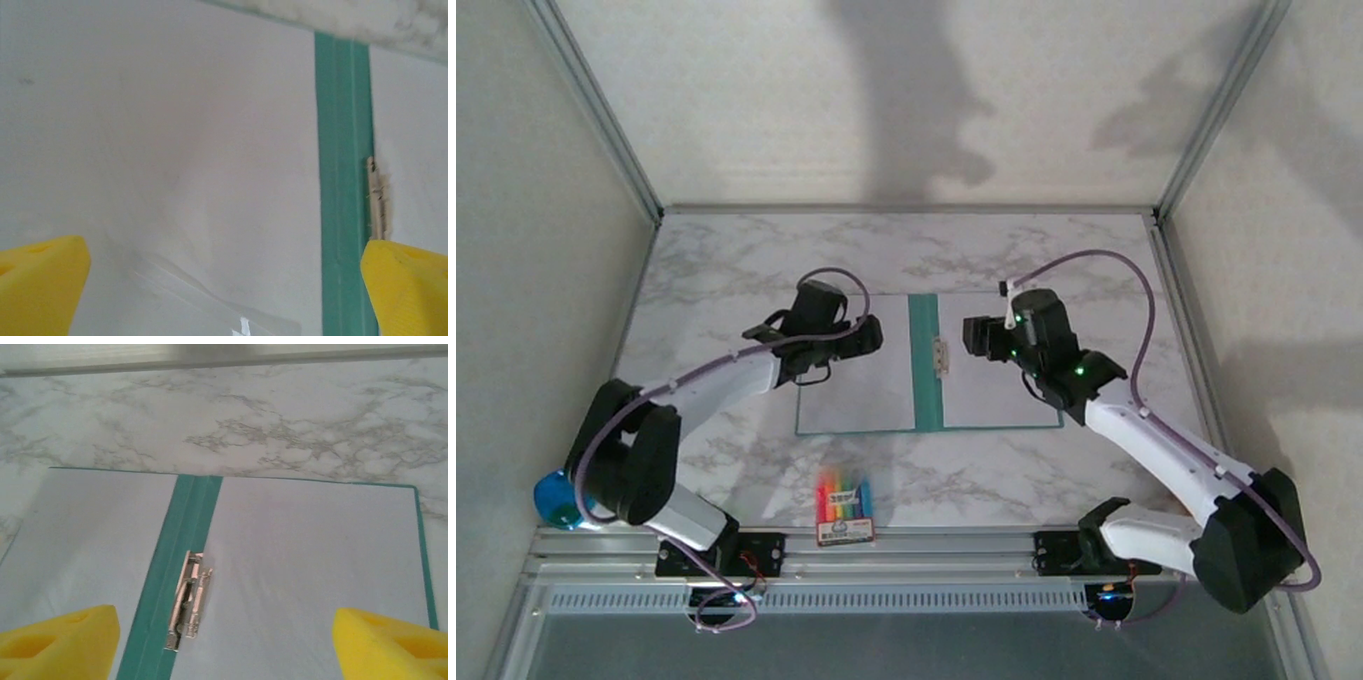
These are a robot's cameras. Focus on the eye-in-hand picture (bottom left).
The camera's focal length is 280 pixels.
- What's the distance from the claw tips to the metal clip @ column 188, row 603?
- 194 mm, roughly.
